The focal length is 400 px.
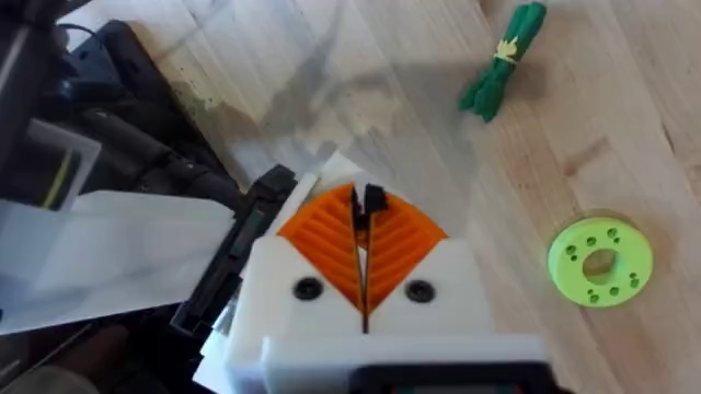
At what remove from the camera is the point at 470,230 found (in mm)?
407

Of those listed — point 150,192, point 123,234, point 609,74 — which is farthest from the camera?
point 609,74

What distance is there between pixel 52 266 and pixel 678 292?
509mm

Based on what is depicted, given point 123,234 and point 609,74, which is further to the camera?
point 609,74

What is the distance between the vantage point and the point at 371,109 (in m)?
0.391

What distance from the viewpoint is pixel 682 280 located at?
39.7 cm

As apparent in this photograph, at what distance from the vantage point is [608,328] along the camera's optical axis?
0.416 m

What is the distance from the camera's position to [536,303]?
1.370 ft

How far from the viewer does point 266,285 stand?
5.09 inches

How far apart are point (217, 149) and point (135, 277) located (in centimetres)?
25.1

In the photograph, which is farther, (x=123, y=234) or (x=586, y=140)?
(x=586, y=140)

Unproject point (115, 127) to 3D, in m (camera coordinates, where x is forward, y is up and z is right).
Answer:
(0.246, 0.040, -0.147)

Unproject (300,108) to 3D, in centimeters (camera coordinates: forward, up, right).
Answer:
(39.8, 8.3, -5.4)

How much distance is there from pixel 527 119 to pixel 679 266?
0.212m

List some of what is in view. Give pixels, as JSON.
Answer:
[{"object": "screw", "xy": [372, 201]}]

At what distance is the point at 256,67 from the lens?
1.293 ft

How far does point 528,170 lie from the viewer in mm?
388

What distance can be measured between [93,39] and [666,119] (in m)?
0.557
